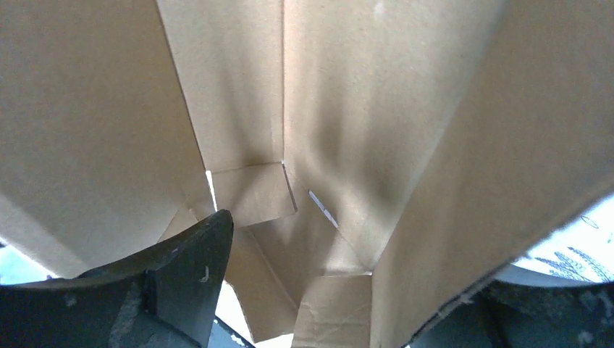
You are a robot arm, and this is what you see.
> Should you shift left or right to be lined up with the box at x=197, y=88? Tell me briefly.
Should be left.
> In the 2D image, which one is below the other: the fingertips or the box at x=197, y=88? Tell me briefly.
The fingertips appear below the box at x=197, y=88 in the 2D image.
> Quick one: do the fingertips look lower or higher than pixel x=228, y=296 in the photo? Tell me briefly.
The fingertips are higher in the photo.
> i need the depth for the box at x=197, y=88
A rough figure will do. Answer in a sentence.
It's 16 centimetres away.
